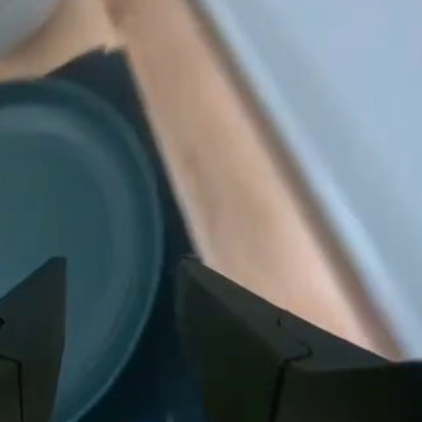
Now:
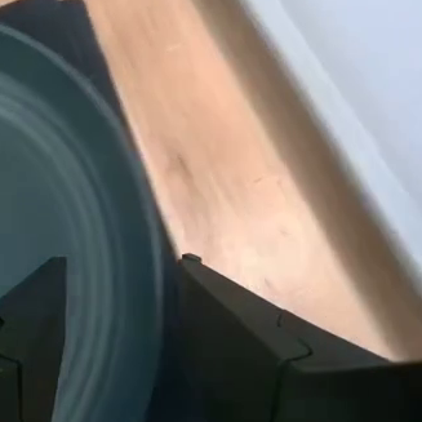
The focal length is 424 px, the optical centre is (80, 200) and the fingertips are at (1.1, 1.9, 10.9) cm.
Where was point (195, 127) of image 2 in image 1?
[203, 130]
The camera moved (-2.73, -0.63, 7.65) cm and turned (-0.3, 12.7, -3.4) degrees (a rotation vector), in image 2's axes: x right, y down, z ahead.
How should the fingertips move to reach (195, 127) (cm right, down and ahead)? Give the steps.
Match in image 1: (203, 130)
Lens distortion: small
Corrected for the turn = (203, 130) rotated by (0.3, -12.7, 3.4) degrees = (110, 135)
Parallax in x = 110 - 195 = -85 px
Pixels from centre = 110 - 80 = 30 px
Depth = (focal length × move right - pixels from centre × move ahead) / parallax = (424 × (-2.73) - 30 × 7.65) / (-85) = (-1157.52 - 229.5) / (-85) = -1387.02 / (-85) = 16.3 cm
Right of the camera = (x - centre x) × depth / focal length = (195 - 80) × 16.3 / 424 = 4.4 cm
Down from the camera = (y - centre y) × depth / focal length = (127 - 200) × 16.3 / 424 = -2.8 cm
From the fingertips = (right, down, depth) - fingertips = (4.4, -2.8, 16.3) - (1.1, 1.9, 10.9) = (3.3, -4.7, 5.4) cm
Is that point where the fingertips would close? no
